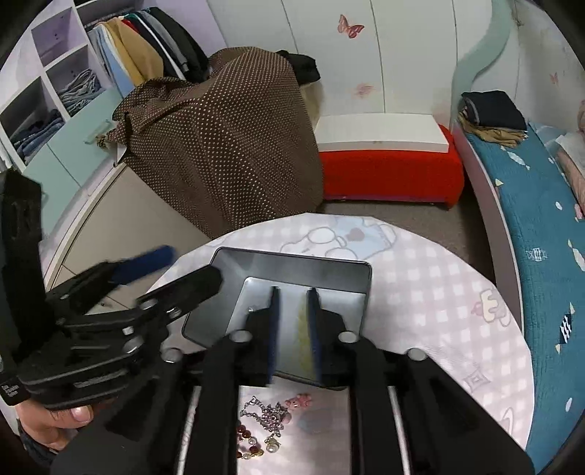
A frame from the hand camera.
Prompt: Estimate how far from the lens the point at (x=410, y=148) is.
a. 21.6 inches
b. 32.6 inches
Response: b

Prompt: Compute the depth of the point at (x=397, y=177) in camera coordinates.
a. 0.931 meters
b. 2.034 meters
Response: a

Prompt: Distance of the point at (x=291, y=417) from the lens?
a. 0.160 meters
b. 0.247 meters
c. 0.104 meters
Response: a

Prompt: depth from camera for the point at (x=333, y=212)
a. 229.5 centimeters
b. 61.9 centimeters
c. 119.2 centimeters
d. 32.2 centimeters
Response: c

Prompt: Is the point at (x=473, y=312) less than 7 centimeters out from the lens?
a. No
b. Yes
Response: a

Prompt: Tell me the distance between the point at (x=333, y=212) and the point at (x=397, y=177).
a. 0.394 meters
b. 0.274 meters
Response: a

